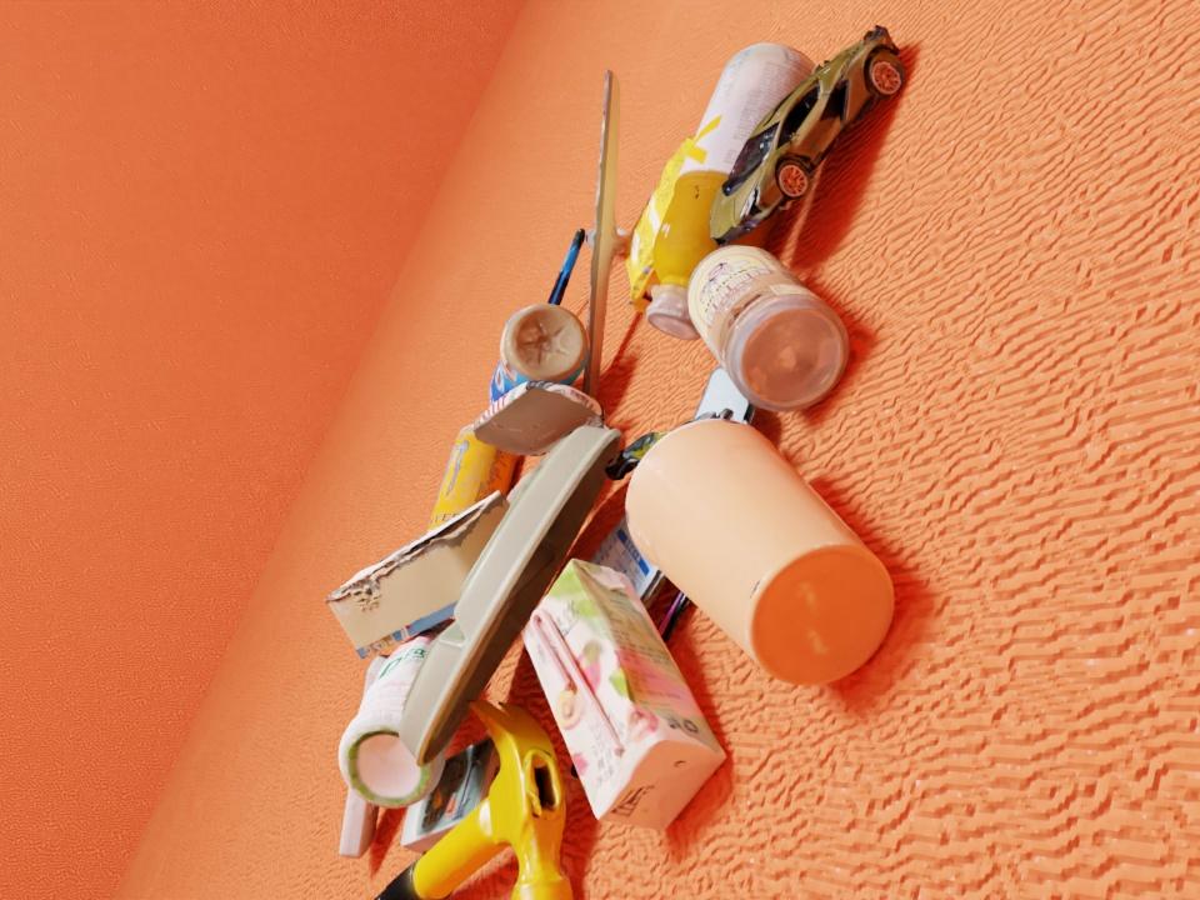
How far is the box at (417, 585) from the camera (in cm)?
85.8
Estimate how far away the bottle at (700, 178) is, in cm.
71.3
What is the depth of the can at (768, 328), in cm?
59.0
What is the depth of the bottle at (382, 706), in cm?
81.1
